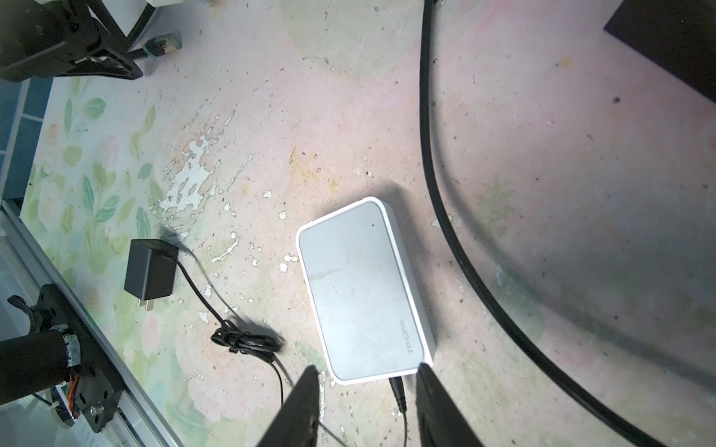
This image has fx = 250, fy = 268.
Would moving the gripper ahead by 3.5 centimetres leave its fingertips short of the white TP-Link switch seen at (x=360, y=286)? Yep
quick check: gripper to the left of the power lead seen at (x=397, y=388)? Yep
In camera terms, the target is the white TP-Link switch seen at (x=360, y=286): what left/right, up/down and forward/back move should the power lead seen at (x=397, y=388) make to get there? Left by 2.4 centimetres, up by 6.3 centimetres, back by 0.4 centimetres
